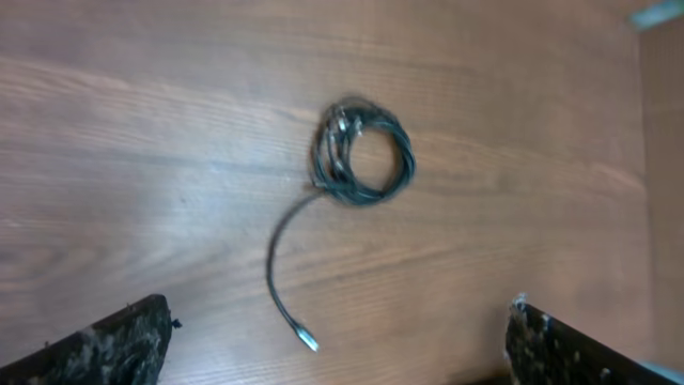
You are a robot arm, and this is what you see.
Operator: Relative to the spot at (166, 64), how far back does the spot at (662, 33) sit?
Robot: It's 48.0 centimeters deeper.
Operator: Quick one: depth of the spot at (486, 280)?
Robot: The depth is 54.8 centimeters.
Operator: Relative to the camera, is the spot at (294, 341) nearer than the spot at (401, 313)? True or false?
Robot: true
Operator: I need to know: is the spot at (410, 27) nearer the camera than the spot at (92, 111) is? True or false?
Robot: false
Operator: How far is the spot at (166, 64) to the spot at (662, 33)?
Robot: About 108.4 centimeters apart.
